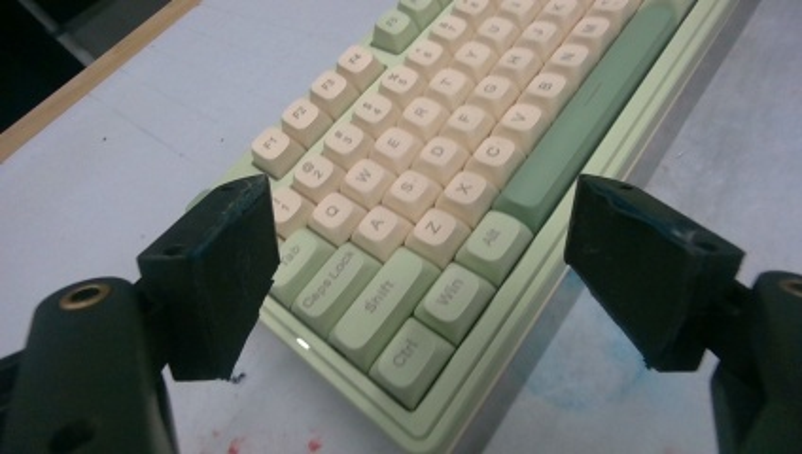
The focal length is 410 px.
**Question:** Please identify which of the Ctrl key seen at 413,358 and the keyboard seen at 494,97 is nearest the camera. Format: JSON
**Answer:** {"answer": "Ctrl key"}

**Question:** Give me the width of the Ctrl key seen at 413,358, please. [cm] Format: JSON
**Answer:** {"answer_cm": 1.7}

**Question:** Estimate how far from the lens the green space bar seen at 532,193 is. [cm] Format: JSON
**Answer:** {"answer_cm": 14.1}

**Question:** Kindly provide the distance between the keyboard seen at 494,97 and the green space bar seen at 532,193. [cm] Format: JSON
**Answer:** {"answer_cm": 4.9}

